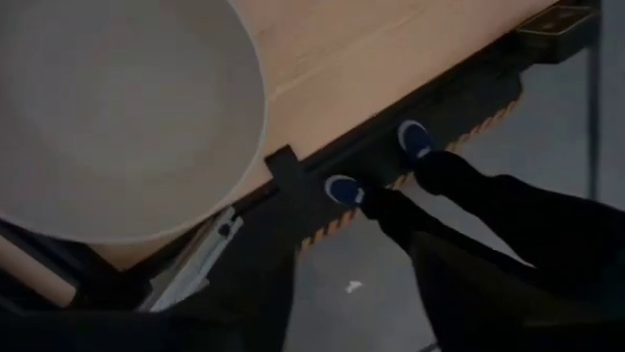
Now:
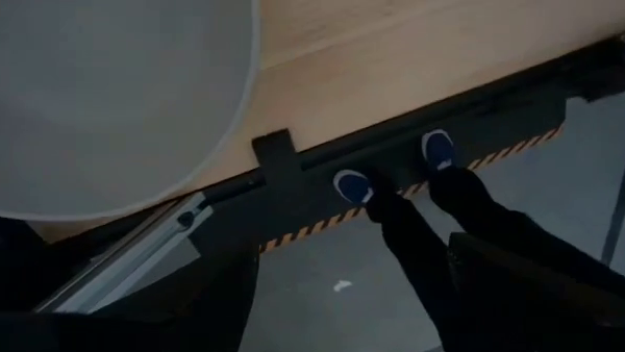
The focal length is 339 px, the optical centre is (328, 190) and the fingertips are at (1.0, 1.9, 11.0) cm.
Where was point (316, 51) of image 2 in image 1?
[299, 84]
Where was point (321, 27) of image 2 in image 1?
[298, 67]
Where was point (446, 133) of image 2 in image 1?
[418, 123]
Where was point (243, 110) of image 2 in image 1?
[263, 142]
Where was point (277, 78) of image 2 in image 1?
[276, 108]
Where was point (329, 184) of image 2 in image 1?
[323, 191]
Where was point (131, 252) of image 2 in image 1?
[191, 260]
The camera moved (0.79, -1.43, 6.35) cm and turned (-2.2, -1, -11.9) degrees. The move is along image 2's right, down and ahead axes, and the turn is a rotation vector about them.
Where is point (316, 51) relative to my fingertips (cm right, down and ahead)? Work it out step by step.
In image 1: (299, 84)
Lens distortion: small
Corrected for the turn = (299, 84) rotated by (2.2, 1, 11.9) degrees = (329, 67)
Shift in y = 67 - 51 = 16 px
Pixels from centre = 67 - 190 = -123 px
Depth = (focal length * move down - pixels from centre * move ahead) / shift = (339 * (-1.43) - (-123) * 6.35) / 16 = (-484.77 - (-781.05)) / 16 = 296.28 / 16 = 18.5 cm
Right of the camera = (x - centre x) * depth / focal length = (316 - 328) * 18.5 / 339 = -0.7 cm
Down from the camera = (y - centre y) * depth / focal length = (51 - 190) * 18.5 / 339 = -7.6 cm
From the fingertips = (right, down, depth) - fingertips = (-0.7, -7.6, 18.5) - (1.0, 1.9, 11.0) = (-1.7, -9.5, 7.5) cm
Between the fingers? no
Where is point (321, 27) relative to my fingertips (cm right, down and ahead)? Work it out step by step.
In image 1: (298, 67)
Lens distortion: small
Corrected for the turn = (298, 67) rotated by (2.2, 1, 11.9) degrees = (331, 49)
Shift in y = 49 - 27 = 22 px
Pixels from centre = 49 - 190 = -141 px
Depth = (focal length * move down - pixels from centre * move ahead) / shift = (339 * (-1.43) - (-141) * 6.35) / 22 = (-484.77 - (-895.35)) / 22 = 410.58 / 22 = 18.7 cm
Right of the camera = (x - centre x) * depth / focal length = (321 - 328) * 18.7 / 339 = -0.4 cm
Down from the camera = (y - centre y) * depth / focal length = (27 - 190) * 18.7 / 339 = -9.0 cm
From the fingertips = (right, down, depth) - fingertips = (-0.4, -9.0, 18.7) - (1.0, 1.9, 11.0) = (-1.4, -10.9, 7.7) cm
Between the fingers? no
